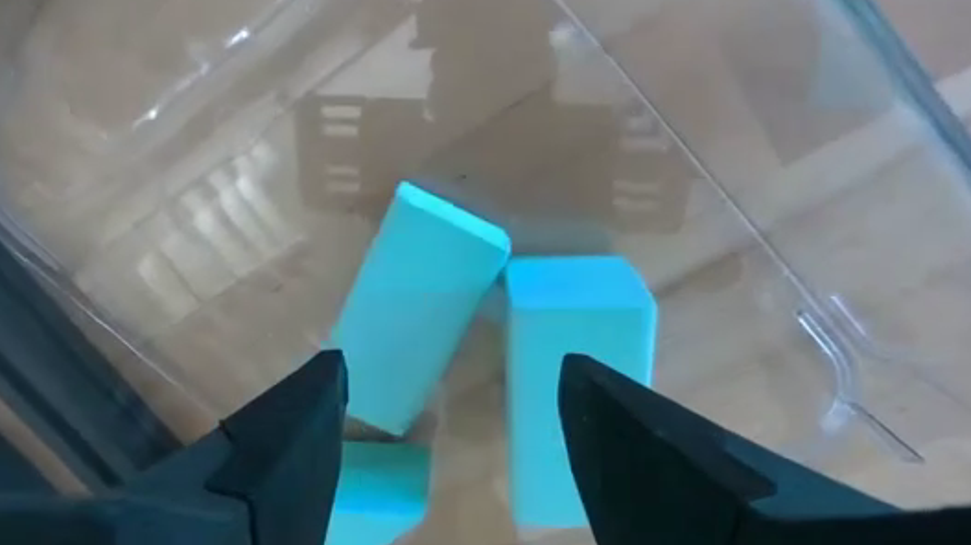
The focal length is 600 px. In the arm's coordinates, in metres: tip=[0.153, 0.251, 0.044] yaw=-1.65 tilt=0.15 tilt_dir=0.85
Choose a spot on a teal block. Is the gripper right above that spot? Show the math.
Teal block: pixel (437, 256)
Going straight down, the gripper lands at: (459, 317)
Offset right in the image ~ -0.006 m
Offset up in the image ~ 0.016 m
Image right, in the arm's axes = (cos(yaw), sin(yaw)) = (cos(-1.65), sin(-1.65)) = (-0.079, -0.997)
Image up, in the arm's axes = (-sin(yaw), cos(yaw)) = (0.997, -0.079)
Move = offset right * image right + offset up * image up = -0.006 * (-0.079, -0.997) + 0.016 * (0.997, -0.079) = (0.016, 0.005) m
Goal = tip + move = (0.153, 0.251) + (0.016, 0.005) = (0.169, 0.256) m
Distance to move = sqrt(0.016**2 + 0.005**2) = 0.017 m
Lined up (within 0.02 m)? 0.017 < 0.02, so yes
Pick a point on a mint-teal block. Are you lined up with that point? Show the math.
Mint-teal block: pixel (384, 487)
Going straight down, the gripper lands at: (459, 317)
Offset right in the image ~ -0.019 m
Offset up in the image ~ -0.050 m
Image right, in the arm's axes = (cos(yaw), sin(yaw)) = (cos(-1.65), sin(-1.65)) = (-0.079, -0.997)
Image up, in the arm's axes = (-sin(yaw), cos(yaw)) = (0.997, -0.079)
Move = offset right * image right + offset up * image up = -0.019 * (-0.079, -0.997) + (-0.050) * (0.997, -0.079) = (-0.048, 0.023) m
Goal = tip + move = (0.153, 0.251) + (-0.048, 0.023) = (0.105, 0.274) m
Distance to move = sqrt((-0.048)**2 + 0.023**2) = 0.053 m
Lined up (within 0.02 m)? 0.053 >= 0.02, so no
